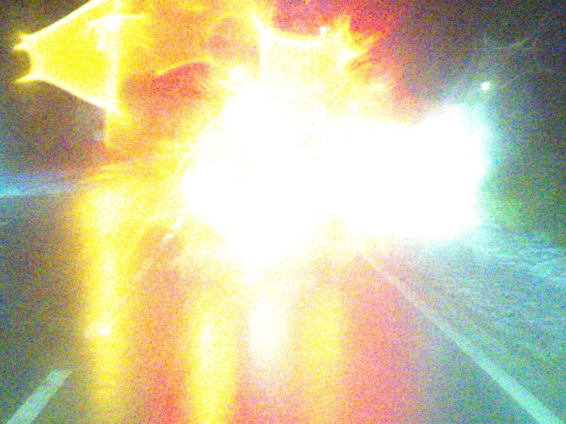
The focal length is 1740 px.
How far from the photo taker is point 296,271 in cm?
1993

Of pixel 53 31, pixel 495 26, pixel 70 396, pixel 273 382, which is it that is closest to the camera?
pixel 70 396

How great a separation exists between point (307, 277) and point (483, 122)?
1235cm

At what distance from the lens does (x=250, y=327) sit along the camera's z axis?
2000 cm

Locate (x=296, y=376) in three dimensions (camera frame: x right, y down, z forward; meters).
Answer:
(0.16, 1.87, 19.94)

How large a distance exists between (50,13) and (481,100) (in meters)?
39.2

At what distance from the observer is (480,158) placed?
31.6 meters

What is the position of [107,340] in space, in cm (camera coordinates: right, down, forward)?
(-140, 103, 1396)

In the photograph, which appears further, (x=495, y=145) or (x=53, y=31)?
(x=53, y=31)

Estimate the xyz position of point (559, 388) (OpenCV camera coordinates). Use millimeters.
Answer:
(1751, 1114, 11036)

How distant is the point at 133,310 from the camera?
16536mm

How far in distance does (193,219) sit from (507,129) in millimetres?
12739

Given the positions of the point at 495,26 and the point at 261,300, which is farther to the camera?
the point at 495,26

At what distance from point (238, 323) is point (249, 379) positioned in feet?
2.23

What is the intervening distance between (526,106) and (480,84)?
926mm

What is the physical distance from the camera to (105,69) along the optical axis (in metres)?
73.9

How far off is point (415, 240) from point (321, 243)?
39.2 ft

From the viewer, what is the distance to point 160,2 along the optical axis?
69418mm

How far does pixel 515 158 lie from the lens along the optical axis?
31593 millimetres

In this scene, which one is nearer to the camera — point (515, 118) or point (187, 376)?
point (187, 376)

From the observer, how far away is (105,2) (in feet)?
226

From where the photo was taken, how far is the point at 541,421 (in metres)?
10.1

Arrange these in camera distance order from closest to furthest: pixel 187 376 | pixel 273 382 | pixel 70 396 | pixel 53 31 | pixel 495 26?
pixel 70 396, pixel 187 376, pixel 273 382, pixel 495 26, pixel 53 31
